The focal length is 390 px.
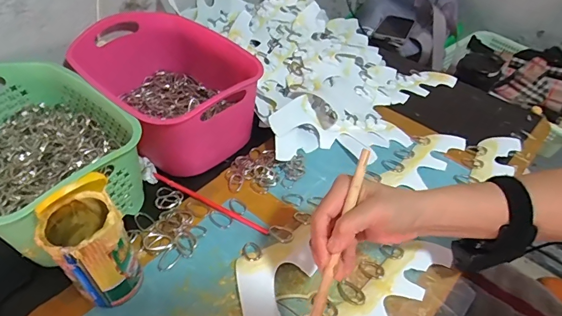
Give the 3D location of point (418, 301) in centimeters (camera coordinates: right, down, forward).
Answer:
(15.2, 15.9, 43.3)

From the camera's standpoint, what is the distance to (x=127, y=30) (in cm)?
65.4

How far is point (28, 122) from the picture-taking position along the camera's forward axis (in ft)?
1.748

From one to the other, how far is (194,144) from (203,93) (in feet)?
0.585

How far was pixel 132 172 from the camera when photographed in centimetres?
46.6

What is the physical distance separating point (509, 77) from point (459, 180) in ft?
2.053

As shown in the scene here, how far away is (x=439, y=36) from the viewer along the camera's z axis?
97.4 centimetres

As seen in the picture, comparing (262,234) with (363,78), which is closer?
(262,234)

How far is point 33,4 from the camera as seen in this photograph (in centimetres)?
53.6

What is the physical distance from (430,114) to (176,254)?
46.7cm

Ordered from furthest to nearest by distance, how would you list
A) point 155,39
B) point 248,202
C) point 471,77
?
point 471,77, point 155,39, point 248,202

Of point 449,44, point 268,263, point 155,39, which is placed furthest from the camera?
point 449,44

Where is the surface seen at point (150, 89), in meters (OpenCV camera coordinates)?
(-0.223, -0.118, 0.672)

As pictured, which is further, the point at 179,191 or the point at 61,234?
the point at 179,191

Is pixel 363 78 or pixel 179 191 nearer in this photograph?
pixel 179 191

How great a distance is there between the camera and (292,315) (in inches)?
16.66

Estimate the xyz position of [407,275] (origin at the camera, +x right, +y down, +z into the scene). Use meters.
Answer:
(0.145, 0.135, 0.451)

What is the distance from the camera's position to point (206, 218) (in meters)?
0.508

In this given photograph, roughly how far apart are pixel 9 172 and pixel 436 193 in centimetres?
49.3

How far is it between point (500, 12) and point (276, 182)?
0.834m

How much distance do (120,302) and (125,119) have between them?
0.209 metres

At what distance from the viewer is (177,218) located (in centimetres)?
50.1

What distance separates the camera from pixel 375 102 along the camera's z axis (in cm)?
67.4
